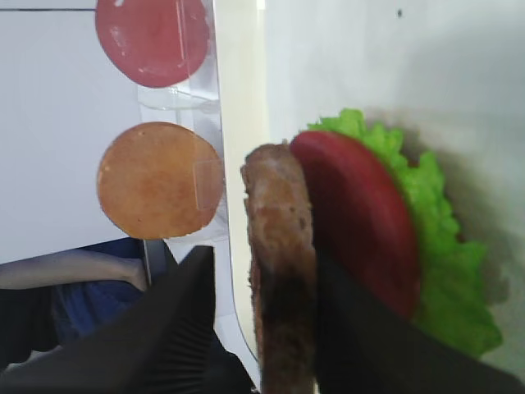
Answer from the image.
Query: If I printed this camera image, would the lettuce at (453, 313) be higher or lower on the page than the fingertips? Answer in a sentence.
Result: In the camera image, the lettuce at (453, 313) appears lower than the fingertips.
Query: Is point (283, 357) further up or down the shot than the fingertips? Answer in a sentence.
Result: Point (283, 357) is further down in the shot.
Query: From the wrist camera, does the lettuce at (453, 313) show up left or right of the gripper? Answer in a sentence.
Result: To bring the tool in line with the lettuce at (453, 313), nudge it right.
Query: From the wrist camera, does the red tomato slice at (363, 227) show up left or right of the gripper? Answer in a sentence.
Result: To bring the tool in line with the red tomato slice at (363, 227), nudge it right.
